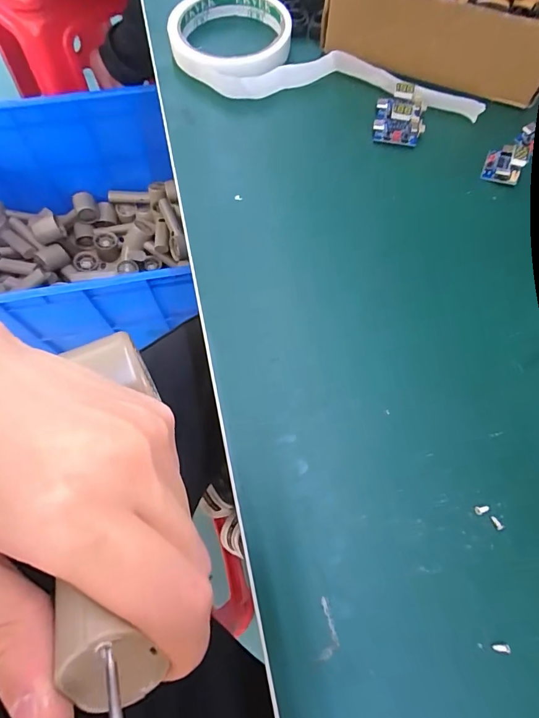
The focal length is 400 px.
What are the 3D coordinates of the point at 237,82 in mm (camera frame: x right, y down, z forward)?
(-22, -195, 282)

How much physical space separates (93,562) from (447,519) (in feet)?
0.514

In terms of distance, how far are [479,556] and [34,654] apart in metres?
0.175

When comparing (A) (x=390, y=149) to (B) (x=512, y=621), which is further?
(A) (x=390, y=149)

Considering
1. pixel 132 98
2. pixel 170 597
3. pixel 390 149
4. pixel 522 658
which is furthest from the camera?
pixel 132 98

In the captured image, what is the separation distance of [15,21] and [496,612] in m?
1.170

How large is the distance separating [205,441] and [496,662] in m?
0.297

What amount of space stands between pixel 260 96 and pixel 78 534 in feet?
1.018

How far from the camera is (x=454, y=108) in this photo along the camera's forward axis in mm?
280

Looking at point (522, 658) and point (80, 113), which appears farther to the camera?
point (80, 113)

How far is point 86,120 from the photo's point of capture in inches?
33.86

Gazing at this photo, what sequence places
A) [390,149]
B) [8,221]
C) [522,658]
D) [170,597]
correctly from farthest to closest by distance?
[8,221], [390,149], [522,658], [170,597]

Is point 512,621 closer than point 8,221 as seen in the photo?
Yes

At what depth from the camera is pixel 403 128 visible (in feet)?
0.893

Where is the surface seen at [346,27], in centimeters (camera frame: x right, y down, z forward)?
(5.6, -24.3, 29.3)

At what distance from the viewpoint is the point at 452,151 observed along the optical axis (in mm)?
275

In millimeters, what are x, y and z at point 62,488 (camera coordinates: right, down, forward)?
(-53, 33, 102)

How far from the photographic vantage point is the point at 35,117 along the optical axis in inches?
32.80

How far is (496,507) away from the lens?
0.190 meters

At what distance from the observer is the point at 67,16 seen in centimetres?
81.0

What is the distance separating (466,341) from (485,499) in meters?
0.086

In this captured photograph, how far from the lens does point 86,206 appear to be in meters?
0.991

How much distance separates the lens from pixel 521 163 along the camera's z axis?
252mm
